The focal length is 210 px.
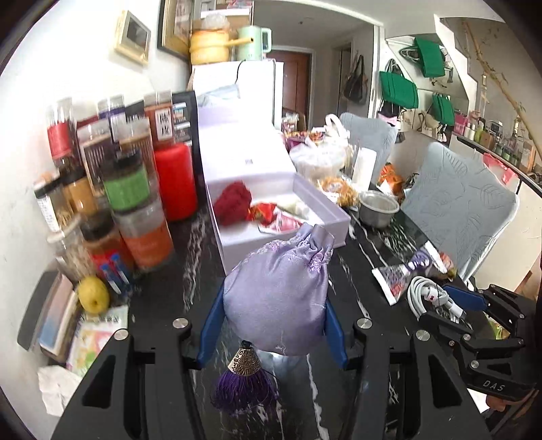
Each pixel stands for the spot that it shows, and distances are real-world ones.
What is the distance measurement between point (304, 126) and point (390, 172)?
1319 millimetres

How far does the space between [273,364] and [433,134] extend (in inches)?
109.35

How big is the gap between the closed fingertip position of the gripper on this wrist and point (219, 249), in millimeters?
230

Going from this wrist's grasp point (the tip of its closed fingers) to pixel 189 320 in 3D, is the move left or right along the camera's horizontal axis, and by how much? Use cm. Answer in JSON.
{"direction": "left", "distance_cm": 3.4}

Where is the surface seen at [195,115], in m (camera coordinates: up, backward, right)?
(0.283, -0.440, -0.185)

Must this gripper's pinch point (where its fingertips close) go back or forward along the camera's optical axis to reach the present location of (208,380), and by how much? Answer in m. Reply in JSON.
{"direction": "forward", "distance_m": 0.046}

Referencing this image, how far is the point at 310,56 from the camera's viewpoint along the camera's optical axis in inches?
112.36

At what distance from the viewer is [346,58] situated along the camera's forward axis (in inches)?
84.15

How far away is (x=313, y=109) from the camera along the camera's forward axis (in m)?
3.335

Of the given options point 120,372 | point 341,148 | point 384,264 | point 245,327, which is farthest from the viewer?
point 341,148

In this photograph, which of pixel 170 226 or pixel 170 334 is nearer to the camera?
pixel 170 334

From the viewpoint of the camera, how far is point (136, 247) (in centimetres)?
26.8

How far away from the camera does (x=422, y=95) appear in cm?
151.4

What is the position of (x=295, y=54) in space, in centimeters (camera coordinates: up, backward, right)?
(325.3, -284.5, 48.7)

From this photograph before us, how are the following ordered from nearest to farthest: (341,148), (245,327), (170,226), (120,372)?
(120,372)
(245,327)
(170,226)
(341,148)

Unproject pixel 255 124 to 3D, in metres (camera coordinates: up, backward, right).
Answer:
(0.305, -0.553, -0.041)

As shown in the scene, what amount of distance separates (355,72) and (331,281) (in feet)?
8.214

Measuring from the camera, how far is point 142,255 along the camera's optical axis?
278mm

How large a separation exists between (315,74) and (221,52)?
3.041 meters

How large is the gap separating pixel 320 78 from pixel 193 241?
377.1 cm

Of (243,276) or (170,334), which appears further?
(243,276)

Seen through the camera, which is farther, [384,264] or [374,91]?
[374,91]

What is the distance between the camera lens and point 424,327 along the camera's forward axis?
12.0 cm

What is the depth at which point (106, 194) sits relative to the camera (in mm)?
230

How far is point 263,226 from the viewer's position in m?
0.392

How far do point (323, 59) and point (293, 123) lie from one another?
9.974 feet

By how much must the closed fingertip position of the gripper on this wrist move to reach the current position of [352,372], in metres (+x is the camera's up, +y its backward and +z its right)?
(-0.130, -0.054, 0.096)
